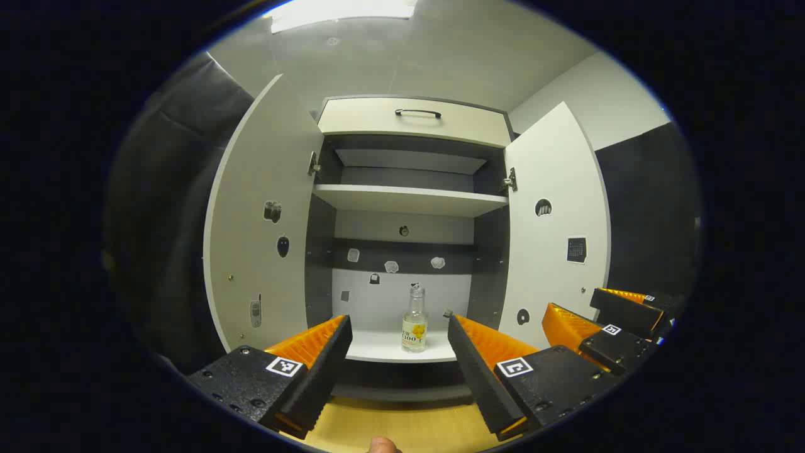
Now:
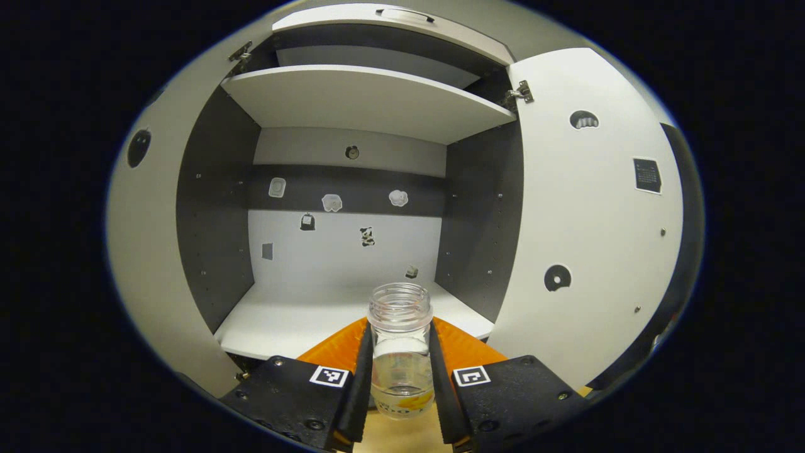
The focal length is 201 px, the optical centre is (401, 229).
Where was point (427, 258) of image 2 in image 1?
[460, 304]
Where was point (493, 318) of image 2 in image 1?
hidden
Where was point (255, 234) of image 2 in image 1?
[336, 284]
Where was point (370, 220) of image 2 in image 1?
[418, 278]
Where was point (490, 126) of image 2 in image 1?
[496, 207]
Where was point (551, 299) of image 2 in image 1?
[519, 330]
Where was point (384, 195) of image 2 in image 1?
[427, 261]
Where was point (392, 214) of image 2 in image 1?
[433, 273]
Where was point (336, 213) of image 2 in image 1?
[394, 273]
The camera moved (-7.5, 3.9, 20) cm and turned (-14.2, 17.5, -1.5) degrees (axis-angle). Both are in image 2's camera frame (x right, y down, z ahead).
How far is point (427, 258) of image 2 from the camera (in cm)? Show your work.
In image 1: (460, 304)
Lens distortion: too large to triangulate
Depth by eye ≈ 51.2 cm
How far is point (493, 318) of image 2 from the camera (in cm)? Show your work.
In image 1: hidden, so can't triangulate
Depth by eye ≈ 30.3 cm
